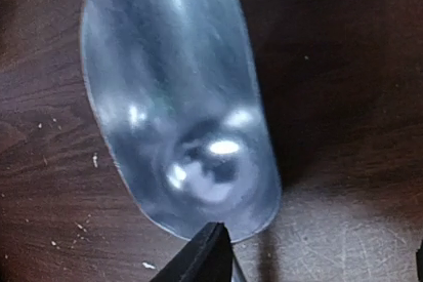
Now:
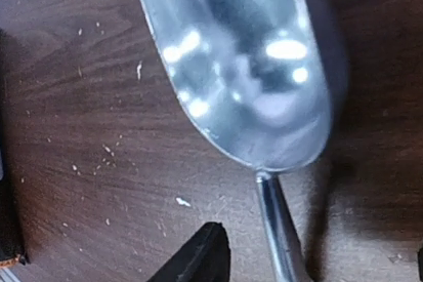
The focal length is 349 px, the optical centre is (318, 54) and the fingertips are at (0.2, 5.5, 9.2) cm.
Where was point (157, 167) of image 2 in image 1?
[123, 239]
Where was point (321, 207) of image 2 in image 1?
[267, 273]
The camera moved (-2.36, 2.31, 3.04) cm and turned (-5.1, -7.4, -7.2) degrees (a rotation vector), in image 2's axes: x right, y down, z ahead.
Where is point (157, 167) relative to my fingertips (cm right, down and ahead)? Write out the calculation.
Match in image 1: (123, 239)
Lens distortion: too large to triangulate
Depth by eye ≈ 15.3 cm
Right of the camera ≈ -8.0 cm
Down from the camera ≈ 5.6 cm
From the fingertips = (right, down, depth) − fingertips = (-8.0, 5.6, 15.3) − (0.2, 5.5, 9.2) = (-8.2, 0.1, 6.1) cm
Between the fingers? no
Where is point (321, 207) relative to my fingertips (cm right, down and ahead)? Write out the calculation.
Match in image 1: (267, 273)
Lens distortion: too large to triangulate
Depth by eye ≈ 12.3 cm
Right of the camera ≈ 0.1 cm
Down from the camera ≈ 5.8 cm
From the fingertips = (right, down, depth) − fingertips = (0.1, 5.8, 12.3) − (0.2, 5.5, 9.2) = (-0.1, 0.3, 3.1) cm
Between the fingers? no
